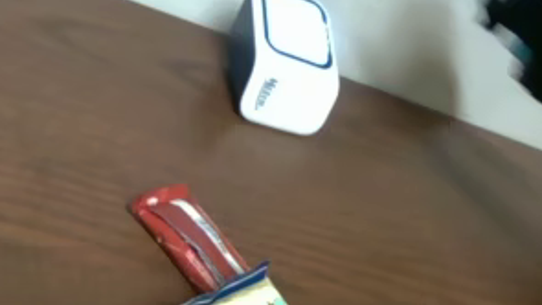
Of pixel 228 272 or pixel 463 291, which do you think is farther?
pixel 463 291

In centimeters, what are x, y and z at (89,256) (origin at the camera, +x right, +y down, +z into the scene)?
(-10.5, 6.1, 34.7)

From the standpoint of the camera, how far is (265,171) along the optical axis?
498mm

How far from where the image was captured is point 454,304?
1.584 feet

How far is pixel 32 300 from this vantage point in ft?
1.01

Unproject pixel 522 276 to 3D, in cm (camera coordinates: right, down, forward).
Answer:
(25.2, 12.4, 57.3)

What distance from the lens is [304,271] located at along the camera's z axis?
426 millimetres

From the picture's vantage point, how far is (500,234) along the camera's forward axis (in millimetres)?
621

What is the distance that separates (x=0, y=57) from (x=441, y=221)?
0.41 metres

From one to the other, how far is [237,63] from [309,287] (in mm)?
240

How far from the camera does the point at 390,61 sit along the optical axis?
725mm

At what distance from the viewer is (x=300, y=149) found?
21.76 inches

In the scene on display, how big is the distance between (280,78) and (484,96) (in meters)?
0.38

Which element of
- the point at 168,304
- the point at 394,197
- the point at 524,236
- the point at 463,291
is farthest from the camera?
the point at 524,236

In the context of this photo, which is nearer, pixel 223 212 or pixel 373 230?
pixel 223 212

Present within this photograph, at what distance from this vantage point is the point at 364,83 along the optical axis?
741mm

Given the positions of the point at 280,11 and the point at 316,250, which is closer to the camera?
the point at 316,250

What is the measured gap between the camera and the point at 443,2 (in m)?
0.69

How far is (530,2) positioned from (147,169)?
34.3 cm

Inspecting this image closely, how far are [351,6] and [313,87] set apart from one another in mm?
174

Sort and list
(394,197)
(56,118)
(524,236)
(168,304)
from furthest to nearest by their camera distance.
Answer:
(524,236)
(394,197)
(56,118)
(168,304)

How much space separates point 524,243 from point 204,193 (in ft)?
1.25

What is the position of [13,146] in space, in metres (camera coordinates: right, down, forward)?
(-0.161, -0.003, 0.387)
